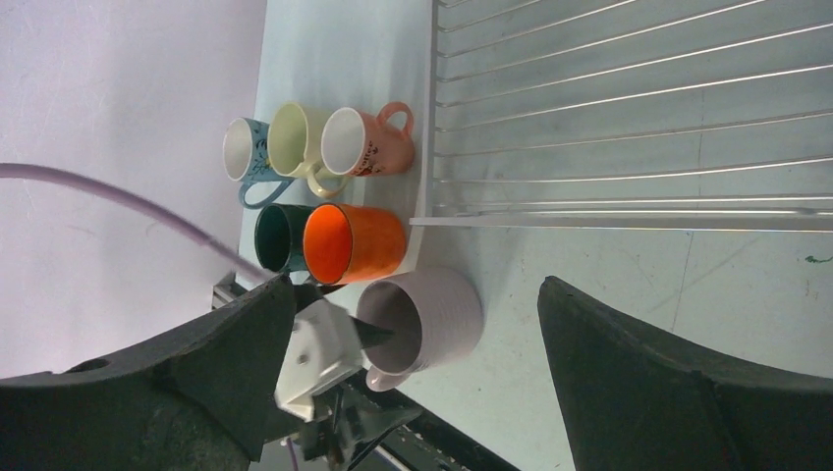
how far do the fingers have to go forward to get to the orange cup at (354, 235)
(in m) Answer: Approx. 0.189 metres.
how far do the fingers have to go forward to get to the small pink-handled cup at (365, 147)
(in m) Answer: Approx. 0.244 metres.
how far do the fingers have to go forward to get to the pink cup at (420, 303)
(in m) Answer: Approx. 0.107 metres.
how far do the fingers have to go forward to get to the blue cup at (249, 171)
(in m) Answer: Approx. 0.317 metres.
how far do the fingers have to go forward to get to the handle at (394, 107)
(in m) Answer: Approx. 0.278 metres.
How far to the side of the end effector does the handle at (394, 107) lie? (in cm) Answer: Left: 2.3 centimetres.
